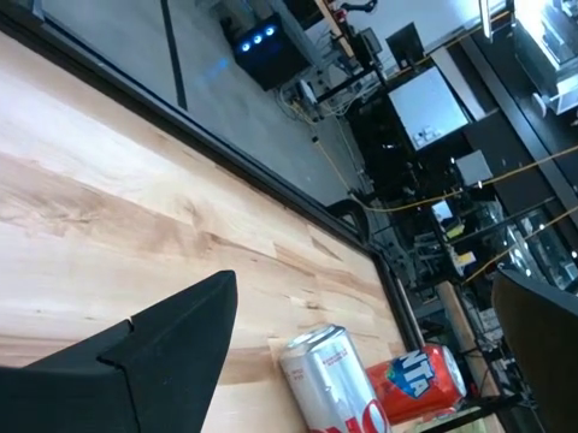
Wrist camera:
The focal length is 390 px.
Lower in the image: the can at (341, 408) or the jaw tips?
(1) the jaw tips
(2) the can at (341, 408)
(2) the can at (341, 408)

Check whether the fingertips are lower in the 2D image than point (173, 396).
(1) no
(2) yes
(1) no

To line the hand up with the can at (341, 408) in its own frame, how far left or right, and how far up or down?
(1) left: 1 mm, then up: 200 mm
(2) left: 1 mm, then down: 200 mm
(2) left: 1 mm, then down: 200 mm

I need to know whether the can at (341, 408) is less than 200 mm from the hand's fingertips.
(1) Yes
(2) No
(2) No

